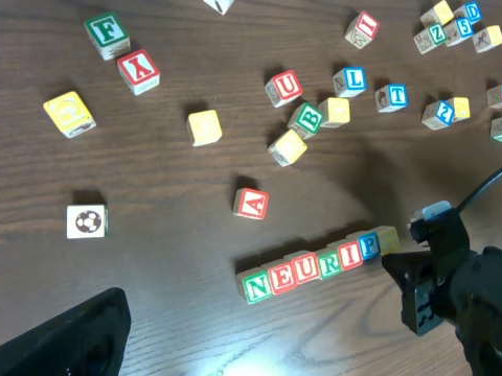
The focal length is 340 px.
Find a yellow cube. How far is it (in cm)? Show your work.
Position in the image: (203, 126)
Opposite edges: (200, 112), (207, 143)
Span in the image = sqrt((207 - 200)**2 + (143 - 112)**2) = 32 px
Actual span ~ 3.4 cm
Depth = focal length * actual span / span in the image = 340 * 3.4 / 32 = 36.1 cm
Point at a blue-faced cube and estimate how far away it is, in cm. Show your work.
Position in the image: (349, 83)
Opposite edges: (334, 81), (366, 81)
Span in the image = 366 - 334 = 32 px
Actual span ~ 4.2 cm
Depth = focal length * actual span / span in the image = 340 * 4.2 / 32 = 44.6 cm
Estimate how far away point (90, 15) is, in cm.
36.0
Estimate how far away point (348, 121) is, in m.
0.468
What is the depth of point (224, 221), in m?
0.395
